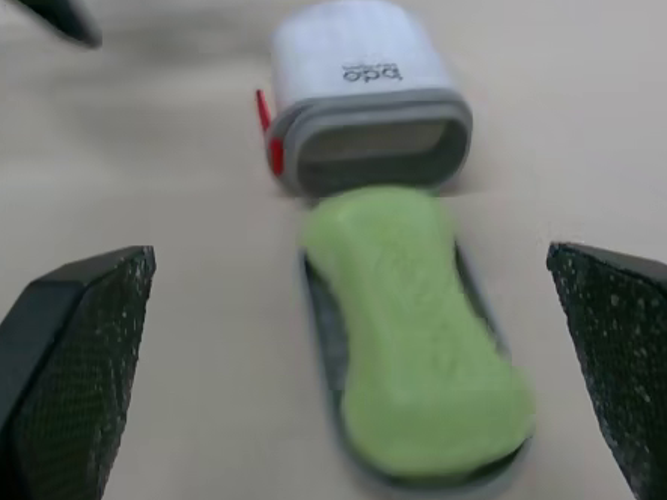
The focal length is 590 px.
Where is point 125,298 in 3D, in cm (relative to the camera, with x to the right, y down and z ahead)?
(-3.2, 0.7, 8.8)

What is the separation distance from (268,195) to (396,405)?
9.0cm

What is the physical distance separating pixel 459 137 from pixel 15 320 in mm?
166

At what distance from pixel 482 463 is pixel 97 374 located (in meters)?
0.099

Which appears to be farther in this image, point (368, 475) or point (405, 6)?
point (405, 6)

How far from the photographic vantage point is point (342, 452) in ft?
0.476

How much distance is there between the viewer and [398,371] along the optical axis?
0.492ft

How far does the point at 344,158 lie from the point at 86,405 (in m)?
0.150

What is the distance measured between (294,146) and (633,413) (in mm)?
137

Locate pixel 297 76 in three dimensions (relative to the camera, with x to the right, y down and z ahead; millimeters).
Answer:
(-13, -60, 201)

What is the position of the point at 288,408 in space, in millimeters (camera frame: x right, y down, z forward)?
(-12, 40, 149)

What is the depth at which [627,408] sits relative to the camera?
8.4cm

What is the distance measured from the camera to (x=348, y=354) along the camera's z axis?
0.532 feet

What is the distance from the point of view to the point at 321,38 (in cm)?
21.7

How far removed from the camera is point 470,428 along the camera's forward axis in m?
0.141

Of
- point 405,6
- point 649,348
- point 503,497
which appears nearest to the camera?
point 649,348

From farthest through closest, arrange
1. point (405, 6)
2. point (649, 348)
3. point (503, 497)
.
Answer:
point (405, 6)
point (503, 497)
point (649, 348)

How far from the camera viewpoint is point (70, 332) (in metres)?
0.066

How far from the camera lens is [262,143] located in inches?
8.68

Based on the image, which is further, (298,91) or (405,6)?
(405,6)

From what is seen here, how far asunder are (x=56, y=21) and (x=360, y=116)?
0.119 meters

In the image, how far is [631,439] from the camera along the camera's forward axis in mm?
83

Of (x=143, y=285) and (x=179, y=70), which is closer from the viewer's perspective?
(x=143, y=285)
